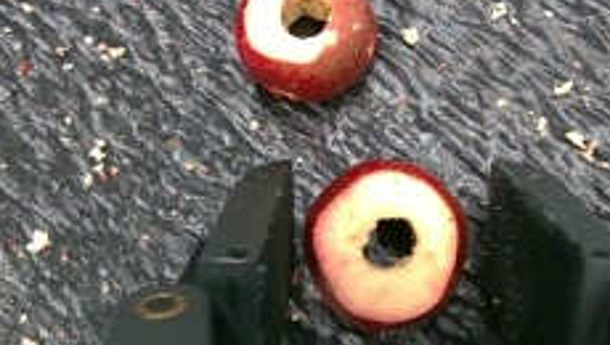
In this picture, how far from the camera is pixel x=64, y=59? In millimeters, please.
135 mm
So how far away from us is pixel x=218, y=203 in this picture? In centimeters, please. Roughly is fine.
13 cm
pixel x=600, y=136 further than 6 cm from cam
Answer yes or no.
Yes
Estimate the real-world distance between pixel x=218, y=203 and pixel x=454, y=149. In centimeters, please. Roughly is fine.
5 cm
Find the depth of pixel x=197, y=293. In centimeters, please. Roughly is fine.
7 cm
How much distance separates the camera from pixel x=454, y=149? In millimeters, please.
121 mm
